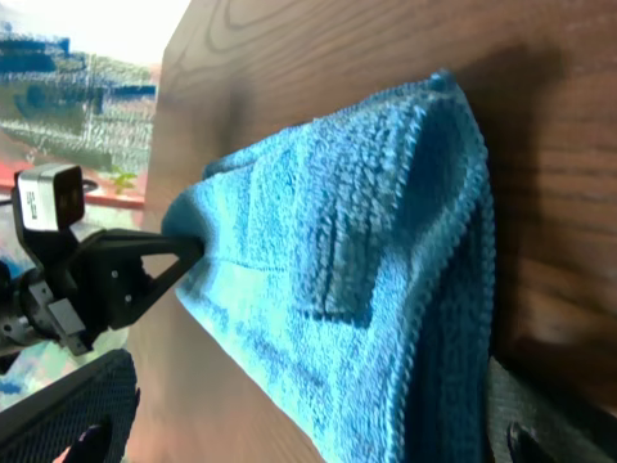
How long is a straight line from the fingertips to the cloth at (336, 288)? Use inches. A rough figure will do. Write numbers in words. One inch
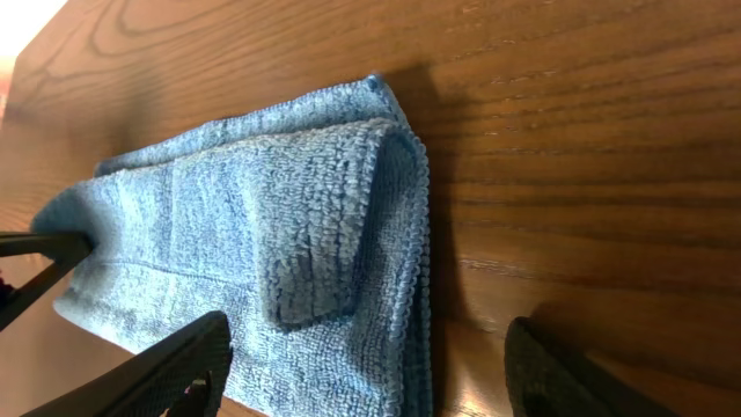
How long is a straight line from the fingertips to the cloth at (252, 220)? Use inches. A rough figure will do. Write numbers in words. Two inches
